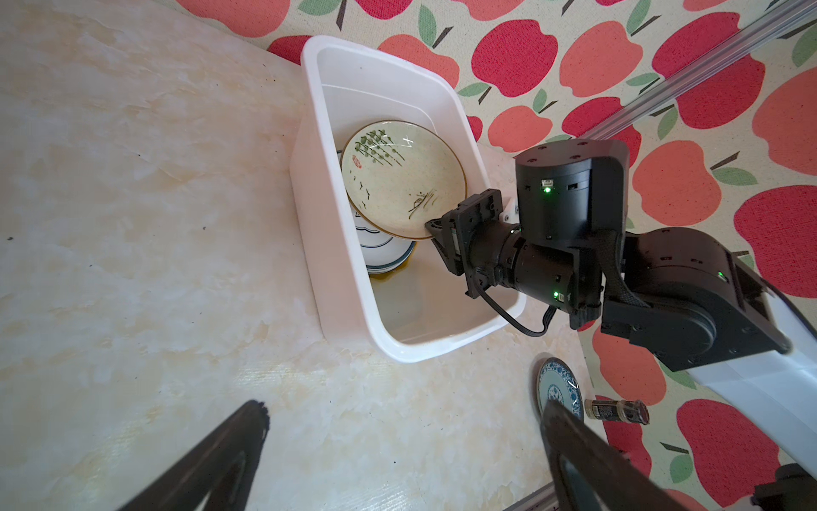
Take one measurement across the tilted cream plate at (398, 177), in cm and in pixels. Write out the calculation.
True size: about 16.1 cm
Opposite edges: (363, 217), (438, 136)
Size in the image = sqrt((438 - 363)^2 + (217 - 136)^2) = 110 px
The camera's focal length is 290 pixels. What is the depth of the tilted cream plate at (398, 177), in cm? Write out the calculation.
Depth = focal length * true size / size in the image = 290 * 16.1 / 110 = 42.4 cm
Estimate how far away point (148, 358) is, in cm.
28.3
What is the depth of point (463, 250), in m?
0.30
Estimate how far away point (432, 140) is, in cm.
41.9
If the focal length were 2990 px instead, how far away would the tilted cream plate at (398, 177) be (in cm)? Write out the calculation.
Depth = focal length * true size / size in the image = 2990 * 16.1 / 110 = 437.6 cm
